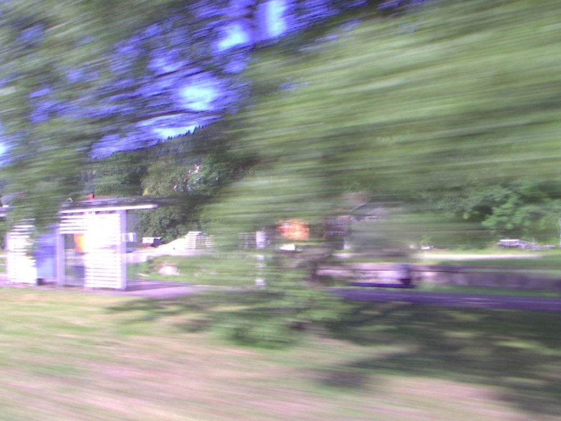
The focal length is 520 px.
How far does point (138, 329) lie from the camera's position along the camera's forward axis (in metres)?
10.1

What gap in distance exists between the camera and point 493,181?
2.64 metres

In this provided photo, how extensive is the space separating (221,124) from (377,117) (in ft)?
11.0

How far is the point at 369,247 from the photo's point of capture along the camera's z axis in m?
50.2

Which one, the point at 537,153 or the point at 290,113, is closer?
the point at 537,153

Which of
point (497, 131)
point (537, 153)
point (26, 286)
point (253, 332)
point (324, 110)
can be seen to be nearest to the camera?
point (537, 153)

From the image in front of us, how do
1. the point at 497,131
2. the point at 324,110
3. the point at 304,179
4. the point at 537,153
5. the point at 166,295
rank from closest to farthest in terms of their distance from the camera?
the point at 537,153 < the point at 497,131 < the point at 324,110 < the point at 304,179 < the point at 166,295

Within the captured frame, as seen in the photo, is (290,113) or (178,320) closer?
(290,113)

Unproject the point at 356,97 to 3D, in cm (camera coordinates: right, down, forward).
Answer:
(45, -65, 322)

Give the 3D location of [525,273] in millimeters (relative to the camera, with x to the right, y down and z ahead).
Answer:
(1070, 270, 2314)

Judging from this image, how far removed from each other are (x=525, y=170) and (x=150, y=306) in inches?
465

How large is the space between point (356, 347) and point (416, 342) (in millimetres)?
1308

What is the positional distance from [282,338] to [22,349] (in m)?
4.21

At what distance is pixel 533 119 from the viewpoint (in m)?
2.49

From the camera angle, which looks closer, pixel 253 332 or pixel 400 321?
pixel 253 332

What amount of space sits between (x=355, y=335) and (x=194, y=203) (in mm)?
4741

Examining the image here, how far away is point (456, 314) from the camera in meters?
11.1

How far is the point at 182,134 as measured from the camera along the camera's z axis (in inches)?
403

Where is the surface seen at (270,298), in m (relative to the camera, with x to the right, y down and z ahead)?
(-0.18, 1.54, 9.35)

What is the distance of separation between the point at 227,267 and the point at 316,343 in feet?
15.1

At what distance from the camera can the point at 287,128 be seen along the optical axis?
3.57m

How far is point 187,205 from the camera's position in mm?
11392

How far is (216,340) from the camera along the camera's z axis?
870cm
